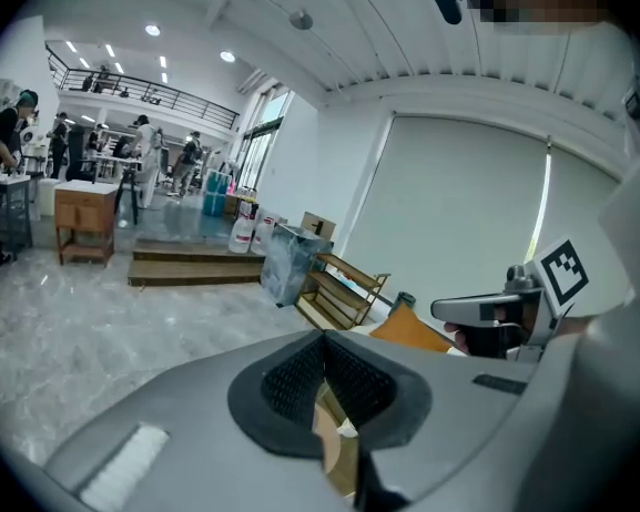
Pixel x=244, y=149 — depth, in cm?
I'd say 495.9 cm.

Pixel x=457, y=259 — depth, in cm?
I'd say 125.1 cm.

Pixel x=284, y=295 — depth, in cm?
I'd say 170.4 cm.

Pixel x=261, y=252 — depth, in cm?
I'd say 233.1 cm.

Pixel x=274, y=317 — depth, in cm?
I'd say 155.1 cm.

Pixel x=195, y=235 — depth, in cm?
I'd say 190.9 cm.

